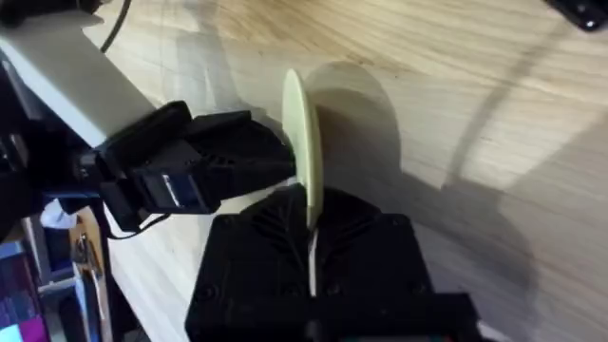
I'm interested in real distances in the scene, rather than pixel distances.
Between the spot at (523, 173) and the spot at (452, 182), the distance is 33 millimeters.
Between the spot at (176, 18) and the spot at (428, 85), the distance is 296 millimeters.
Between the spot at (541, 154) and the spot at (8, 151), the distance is 331 millimeters.
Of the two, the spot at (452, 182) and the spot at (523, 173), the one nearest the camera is the spot at (523, 173).
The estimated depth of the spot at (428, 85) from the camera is 179 millimeters.
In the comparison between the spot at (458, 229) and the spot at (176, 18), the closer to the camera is the spot at (458, 229).
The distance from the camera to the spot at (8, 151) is 249 millimeters.
